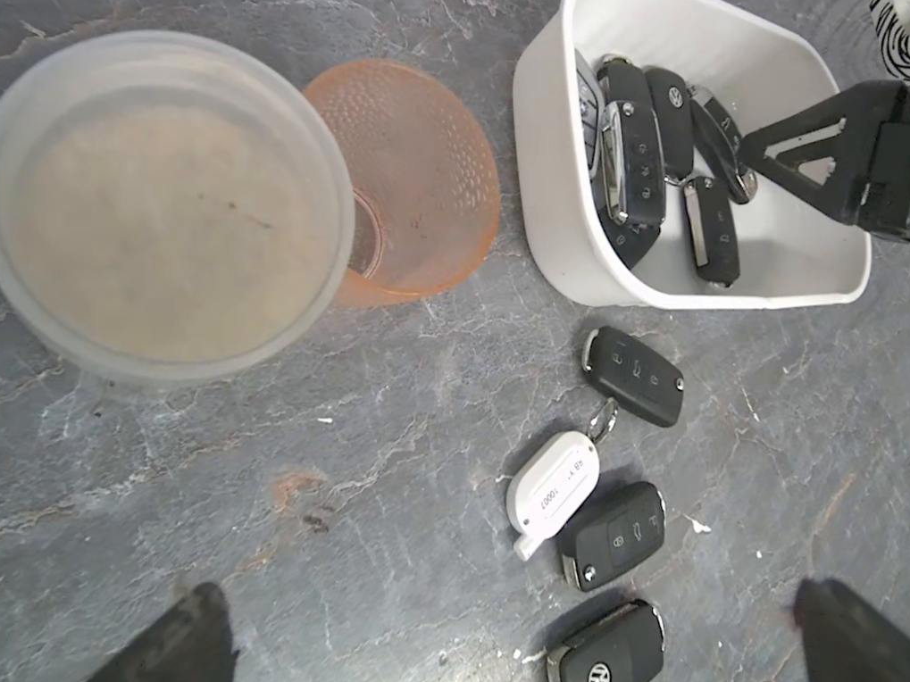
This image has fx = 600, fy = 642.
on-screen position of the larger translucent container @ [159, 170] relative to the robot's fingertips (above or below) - Above.
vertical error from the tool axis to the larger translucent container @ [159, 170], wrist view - 5.2 centimetres up.
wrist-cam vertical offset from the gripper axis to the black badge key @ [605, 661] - 18.4 centimetres down.
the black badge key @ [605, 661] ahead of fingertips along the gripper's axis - 10.5 centimetres.
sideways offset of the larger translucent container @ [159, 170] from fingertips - 6.7 centimetres left.
